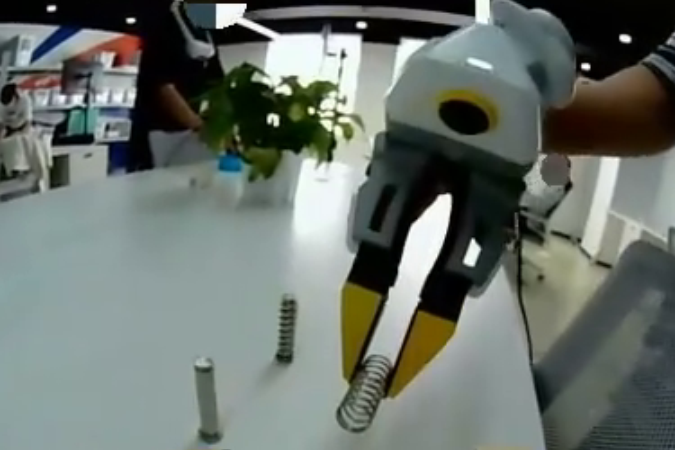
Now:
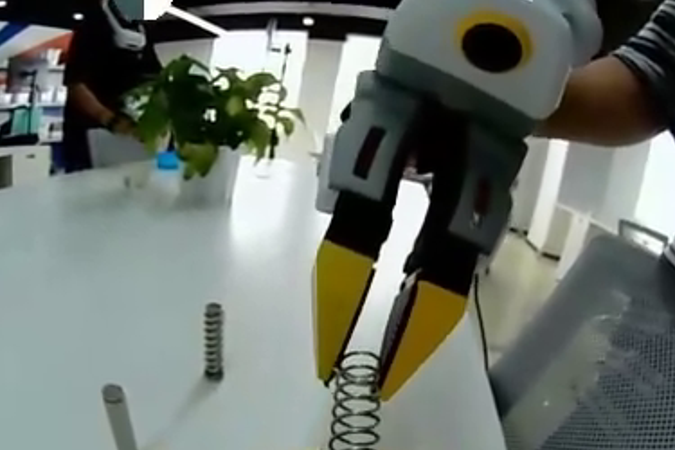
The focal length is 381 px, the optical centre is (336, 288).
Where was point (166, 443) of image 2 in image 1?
[236, 416]
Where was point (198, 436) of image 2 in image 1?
[268, 411]
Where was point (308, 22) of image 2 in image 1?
[362, 26]
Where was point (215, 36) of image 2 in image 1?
[269, 40]
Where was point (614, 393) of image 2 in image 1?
[645, 390]
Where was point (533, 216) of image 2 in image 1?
[587, 225]
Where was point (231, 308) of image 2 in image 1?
[302, 301]
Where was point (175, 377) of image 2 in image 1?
[249, 356]
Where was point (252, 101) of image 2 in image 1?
[314, 108]
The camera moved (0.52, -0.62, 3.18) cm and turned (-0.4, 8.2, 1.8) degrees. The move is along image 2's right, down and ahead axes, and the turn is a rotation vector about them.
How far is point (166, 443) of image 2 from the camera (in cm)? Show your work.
Match in image 1: (236, 416)
Lens distortion: too large to triangulate
Estimated depth: about 20.0 cm
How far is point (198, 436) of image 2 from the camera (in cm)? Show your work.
Match in image 1: (268, 411)
Lens distortion: too large to triangulate
Estimated depth: about 21.2 cm
